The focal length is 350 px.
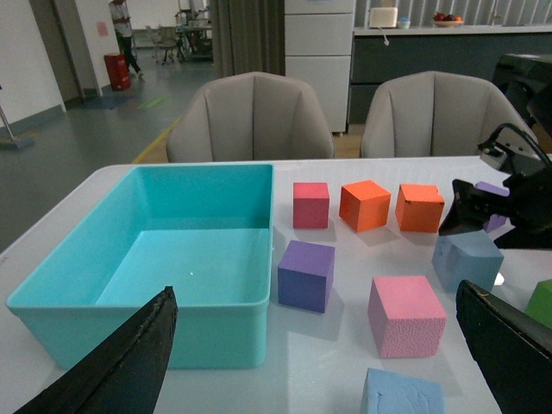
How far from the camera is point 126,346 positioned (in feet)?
0.245

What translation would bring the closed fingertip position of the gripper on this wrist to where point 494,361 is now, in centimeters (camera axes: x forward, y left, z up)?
(-1.8, -4.5, -1.6)

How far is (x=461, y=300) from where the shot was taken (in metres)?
0.097

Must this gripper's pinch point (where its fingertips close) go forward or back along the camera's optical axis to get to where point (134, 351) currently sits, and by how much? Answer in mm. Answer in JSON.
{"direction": "back", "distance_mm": 26}

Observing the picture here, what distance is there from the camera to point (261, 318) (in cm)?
31.4

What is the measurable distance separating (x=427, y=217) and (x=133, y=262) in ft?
1.524

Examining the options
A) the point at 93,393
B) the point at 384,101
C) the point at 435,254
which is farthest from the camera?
the point at 384,101

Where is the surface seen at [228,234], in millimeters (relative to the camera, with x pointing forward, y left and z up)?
(580, 80, -37)

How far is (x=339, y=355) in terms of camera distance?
0.372 m

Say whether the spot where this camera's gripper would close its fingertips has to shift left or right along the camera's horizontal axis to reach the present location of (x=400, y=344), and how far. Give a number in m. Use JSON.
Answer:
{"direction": "right", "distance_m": 0.120}

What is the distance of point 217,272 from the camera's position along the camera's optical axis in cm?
49.6

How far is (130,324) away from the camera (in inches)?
3.21

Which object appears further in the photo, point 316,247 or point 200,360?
point 316,247

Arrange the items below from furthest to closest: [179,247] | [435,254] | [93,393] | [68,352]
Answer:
[179,247] → [435,254] → [68,352] → [93,393]

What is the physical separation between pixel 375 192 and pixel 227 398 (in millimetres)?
377

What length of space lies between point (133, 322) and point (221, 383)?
303mm

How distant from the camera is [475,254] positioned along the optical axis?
16.28 inches

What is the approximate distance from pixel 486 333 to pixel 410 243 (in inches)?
19.38

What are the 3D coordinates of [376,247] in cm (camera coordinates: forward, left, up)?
(54.1, -15.8, -5.7)

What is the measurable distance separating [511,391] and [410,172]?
0.778m

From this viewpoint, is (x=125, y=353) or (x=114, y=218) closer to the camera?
(x=125, y=353)

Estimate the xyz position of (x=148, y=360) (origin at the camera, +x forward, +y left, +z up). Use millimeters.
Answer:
(82, 30, -35)

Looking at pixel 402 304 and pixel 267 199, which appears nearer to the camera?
pixel 402 304

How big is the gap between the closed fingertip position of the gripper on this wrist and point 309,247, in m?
0.339

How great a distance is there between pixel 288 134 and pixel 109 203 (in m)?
0.625

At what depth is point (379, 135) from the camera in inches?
37.90

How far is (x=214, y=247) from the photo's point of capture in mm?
549
